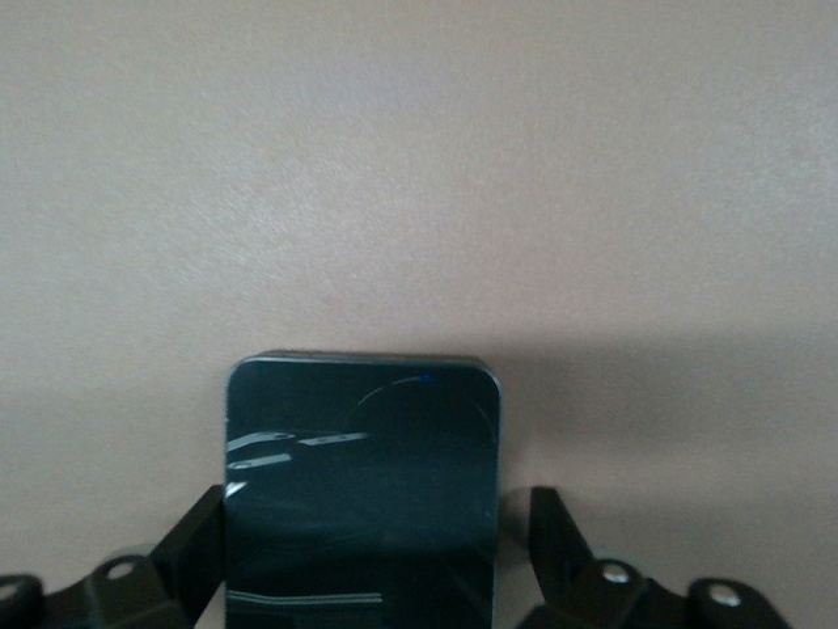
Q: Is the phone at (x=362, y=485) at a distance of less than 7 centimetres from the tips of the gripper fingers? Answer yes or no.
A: yes
